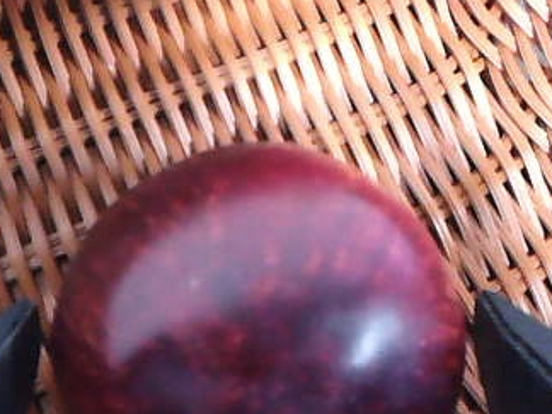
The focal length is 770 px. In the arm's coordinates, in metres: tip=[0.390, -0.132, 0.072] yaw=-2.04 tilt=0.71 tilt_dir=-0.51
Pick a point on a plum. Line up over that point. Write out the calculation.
Plum: pixel (258, 346)
Spot straight below the gripper: (266, 318)
Gap right in the picture ≈ -0.002 m
Gap up in the picture ≈ -0.007 m
Picture right, in the arm's axes = (cos(yaw), sin(yaw)) = (cos(-2.04), sin(-2.04)) = (-0.452, -0.892)
Picture up, in the arm's axes = (-sin(yaw), cos(yaw)) = (0.892, -0.452)
Move = gap right × picture right + gap up × picture up = -0.002 × (-0.452, -0.892) + (-0.007) × (0.892, -0.452) = (-0.005, 0.005) m
Goal = tip + move = (0.390, -0.132) + (-0.005, 0.005) = (0.385, -0.127) m
Distance to move = √((-0.005)² + 0.005²) = 0.007 m
Lined up before moving (within 0.02 m)? 0.007 < 0.02, so yes
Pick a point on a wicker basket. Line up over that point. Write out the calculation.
Wicker basket: pixel (520, 65)
Spot straight below the gripper: (266, 318)
Gap right in the picture ≈ 0.057 m
Gap up in the picture ≈ 0.057 m
Picture right, in the arm's axes = (cos(yaw), sin(yaw)) = (cos(-2.04), sin(-2.04)) = (-0.452, -0.892)
Picture up, in the arm's axes = (-sin(yaw), cos(yaw)) = (0.892, -0.452)
Move = gap right × picture right + gap up × picture up = 0.057 × (-0.452, -0.892) + 0.057 × (0.892, -0.452) = (0.025, -0.077) m
Goal = tip + move = (0.390, -0.132) + (0.025, -0.077) = (0.415, -0.209) m
Distance to move = √(0.025² + (-0.077)²) = 0.081 m
Lined up before moving (within 0.02 m)? 0.081 ≥ 0.02, so no
